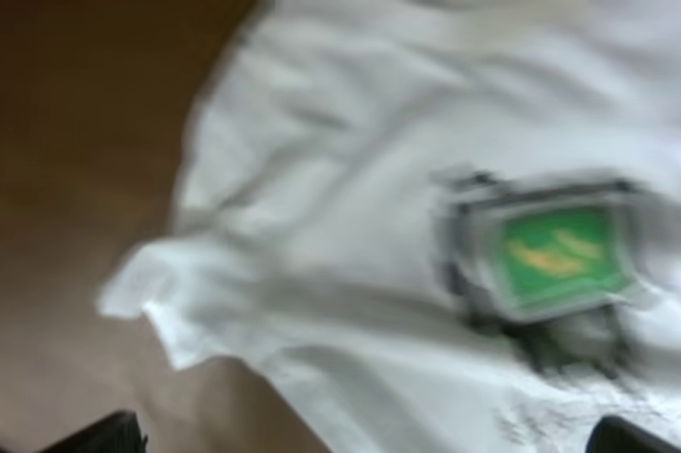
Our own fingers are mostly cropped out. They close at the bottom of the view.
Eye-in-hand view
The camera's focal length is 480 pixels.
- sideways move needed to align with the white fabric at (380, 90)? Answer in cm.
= 0.8 right
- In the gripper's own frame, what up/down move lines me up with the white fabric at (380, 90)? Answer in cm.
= 4.6 up
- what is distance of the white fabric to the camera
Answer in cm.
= 28.8
